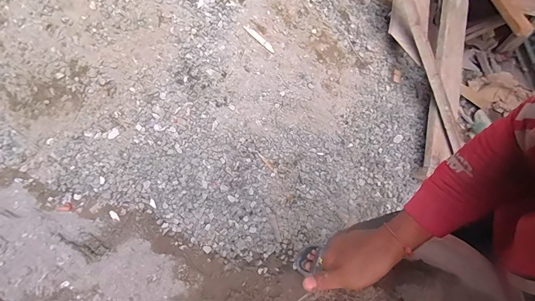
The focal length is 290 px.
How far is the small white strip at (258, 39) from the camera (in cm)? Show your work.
Edges: (244, 25), (274, 52)
Actual span: about 16.1 cm
Span in the image = sqrt((274 - 244)^2 + (52 - 25)^2) = 40 px
Depth = focal length * actual span / span in the image = 290 * 16.1 / 40 = 116.7 cm
